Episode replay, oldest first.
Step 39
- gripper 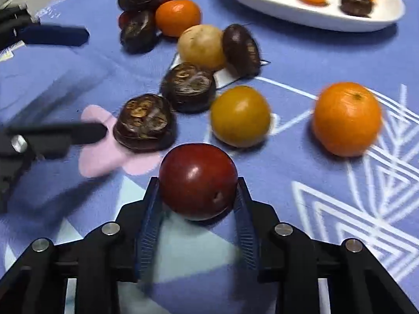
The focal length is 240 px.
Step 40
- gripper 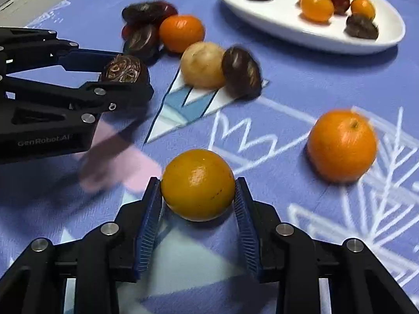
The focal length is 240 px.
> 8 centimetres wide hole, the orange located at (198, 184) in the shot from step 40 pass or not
yes
